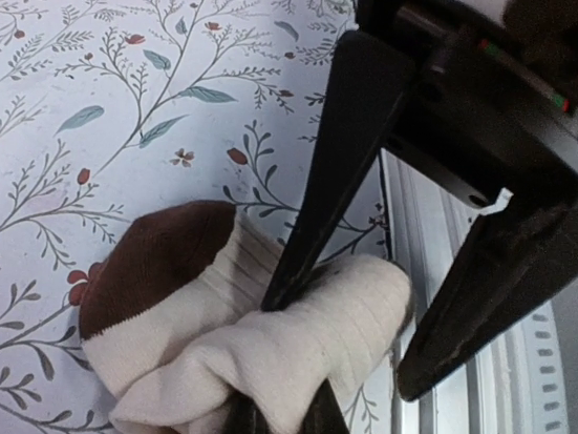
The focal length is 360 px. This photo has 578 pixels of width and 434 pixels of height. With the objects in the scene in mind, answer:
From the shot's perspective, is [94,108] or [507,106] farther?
[94,108]

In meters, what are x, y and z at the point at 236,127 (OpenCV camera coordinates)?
(-0.026, -0.044, 0.172)

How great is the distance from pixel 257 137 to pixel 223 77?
48mm

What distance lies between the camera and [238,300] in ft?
0.364

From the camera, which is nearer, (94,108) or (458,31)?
(458,31)

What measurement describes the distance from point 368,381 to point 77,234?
12.5 cm

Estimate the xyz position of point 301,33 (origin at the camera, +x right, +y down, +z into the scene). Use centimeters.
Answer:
(1.0, -13.8, 24.5)

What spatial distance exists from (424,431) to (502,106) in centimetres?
12.6

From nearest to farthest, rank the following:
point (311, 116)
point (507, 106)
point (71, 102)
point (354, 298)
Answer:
point (507, 106) → point (354, 298) → point (71, 102) → point (311, 116)

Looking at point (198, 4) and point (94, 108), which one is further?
point (198, 4)

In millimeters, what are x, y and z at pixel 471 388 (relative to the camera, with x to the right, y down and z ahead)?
(85, 80, 139)

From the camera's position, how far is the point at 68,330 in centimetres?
10.1

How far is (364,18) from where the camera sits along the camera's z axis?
8.8cm

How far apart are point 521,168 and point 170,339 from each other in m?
0.111

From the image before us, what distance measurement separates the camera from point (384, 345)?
97 mm

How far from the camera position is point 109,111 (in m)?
0.152

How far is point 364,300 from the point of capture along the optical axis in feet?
0.320

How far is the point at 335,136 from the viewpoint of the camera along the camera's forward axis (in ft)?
0.279

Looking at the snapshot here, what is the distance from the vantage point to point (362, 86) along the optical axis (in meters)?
0.081

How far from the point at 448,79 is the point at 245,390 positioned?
0.087 metres

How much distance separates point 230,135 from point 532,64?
0.434 ft

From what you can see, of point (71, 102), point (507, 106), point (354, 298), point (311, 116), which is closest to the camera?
point (507, 106)

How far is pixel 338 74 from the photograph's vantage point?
82 mm
